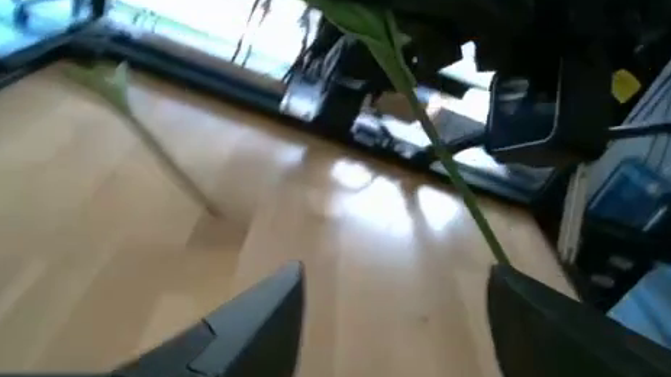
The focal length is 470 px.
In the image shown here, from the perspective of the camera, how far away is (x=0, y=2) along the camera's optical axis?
8.565ft

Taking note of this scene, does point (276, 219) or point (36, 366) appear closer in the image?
point (36, 366)

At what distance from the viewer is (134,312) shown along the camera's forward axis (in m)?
0.342

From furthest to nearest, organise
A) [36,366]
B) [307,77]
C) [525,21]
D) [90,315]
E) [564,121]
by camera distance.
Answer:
[307,77]
[90,315]
[36,366]
[564,121]
[525,21]

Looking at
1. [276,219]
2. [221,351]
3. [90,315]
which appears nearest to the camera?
[221,351]

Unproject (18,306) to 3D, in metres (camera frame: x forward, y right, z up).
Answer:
(0.314, -0.209, -0.078)

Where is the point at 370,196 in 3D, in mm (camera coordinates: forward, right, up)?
(609, 45, -10)

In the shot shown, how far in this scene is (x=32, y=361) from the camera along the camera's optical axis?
28.8 centimetres

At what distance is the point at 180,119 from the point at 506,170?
553mm

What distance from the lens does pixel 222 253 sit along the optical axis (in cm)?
42.5

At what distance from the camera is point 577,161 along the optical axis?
0.666 ft

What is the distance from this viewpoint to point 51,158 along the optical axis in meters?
0.443

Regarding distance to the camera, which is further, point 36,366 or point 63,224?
point 63,224

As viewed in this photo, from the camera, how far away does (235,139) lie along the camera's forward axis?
1.963 ft

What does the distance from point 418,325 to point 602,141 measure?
0.288 meters

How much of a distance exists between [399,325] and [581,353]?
383 millimetres

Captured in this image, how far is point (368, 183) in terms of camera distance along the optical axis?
63.7 centimetres

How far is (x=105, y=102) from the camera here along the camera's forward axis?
0.554m

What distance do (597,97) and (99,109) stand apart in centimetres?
51.1

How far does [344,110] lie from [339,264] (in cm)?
27.8

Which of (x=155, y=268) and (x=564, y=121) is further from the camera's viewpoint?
(x=155, y=268)

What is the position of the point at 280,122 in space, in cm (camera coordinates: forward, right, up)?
(68.5, -7.9, 9.5)

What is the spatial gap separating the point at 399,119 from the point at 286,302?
0.717m
